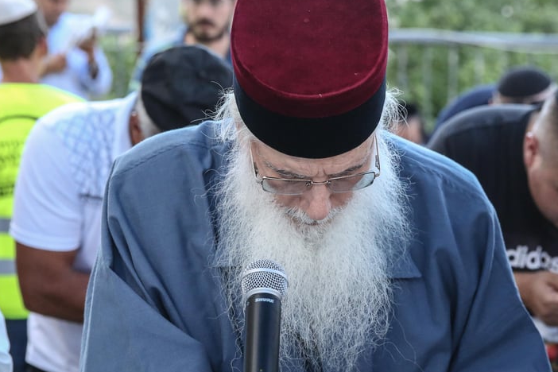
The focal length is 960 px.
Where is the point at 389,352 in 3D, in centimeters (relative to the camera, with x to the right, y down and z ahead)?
(28, 43, 243)

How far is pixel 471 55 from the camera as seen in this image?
344 inches

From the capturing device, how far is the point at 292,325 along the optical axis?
8.00 feet

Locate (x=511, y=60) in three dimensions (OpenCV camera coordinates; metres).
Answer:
(2.12, -1.15, 8.64)

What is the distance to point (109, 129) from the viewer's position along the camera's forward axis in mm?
3815

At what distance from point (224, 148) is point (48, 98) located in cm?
250

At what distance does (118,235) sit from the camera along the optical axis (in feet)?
7.94

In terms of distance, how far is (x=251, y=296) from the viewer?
161 centimetres

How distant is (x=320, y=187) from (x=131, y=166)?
516 millimetres

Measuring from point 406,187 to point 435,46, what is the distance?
6495mm

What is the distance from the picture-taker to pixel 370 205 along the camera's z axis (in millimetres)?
2441

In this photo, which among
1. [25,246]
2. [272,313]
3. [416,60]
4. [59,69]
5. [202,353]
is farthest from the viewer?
[416,60]

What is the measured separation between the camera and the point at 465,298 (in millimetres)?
2449

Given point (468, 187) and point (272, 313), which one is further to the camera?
point (468, 187)

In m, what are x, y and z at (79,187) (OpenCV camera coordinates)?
(-0.75, 0.01, 3.69)

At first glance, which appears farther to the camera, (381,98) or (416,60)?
(416,60)

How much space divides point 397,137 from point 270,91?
0.56 meters

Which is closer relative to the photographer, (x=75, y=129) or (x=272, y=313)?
(x=272, y=313)

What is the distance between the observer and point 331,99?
222cm

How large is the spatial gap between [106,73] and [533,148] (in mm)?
4572

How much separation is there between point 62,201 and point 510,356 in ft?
6.30

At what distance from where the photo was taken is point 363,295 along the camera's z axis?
95.2 inches

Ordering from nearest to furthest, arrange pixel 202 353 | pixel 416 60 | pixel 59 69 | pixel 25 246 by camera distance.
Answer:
1. pixel 202 353
2. pixel 25 246
3. pixel 59 69
4. pixel 416 60
